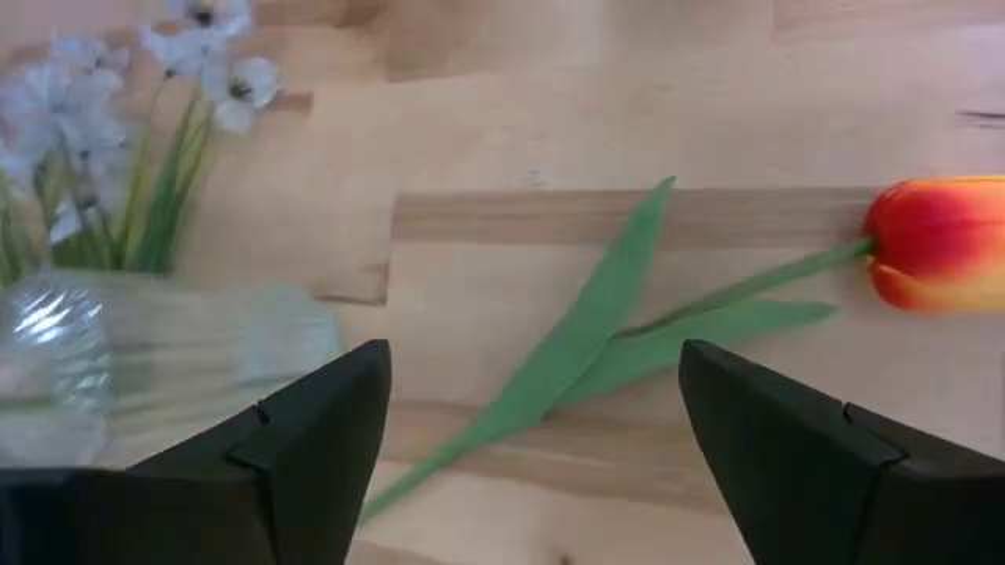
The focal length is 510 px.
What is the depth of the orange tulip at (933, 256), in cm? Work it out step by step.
True span ≈ 3.4 cm
Edge pixels: (933, 179), (933, 313)
Span in pixels = 313 − 179 = 134 px
Depth = focal length × true span / span in pixels = 510 × 3.4 / 134 = 12.9 cm
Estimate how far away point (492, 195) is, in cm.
18.2
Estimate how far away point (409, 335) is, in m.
0.190
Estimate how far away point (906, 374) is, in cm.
13.8
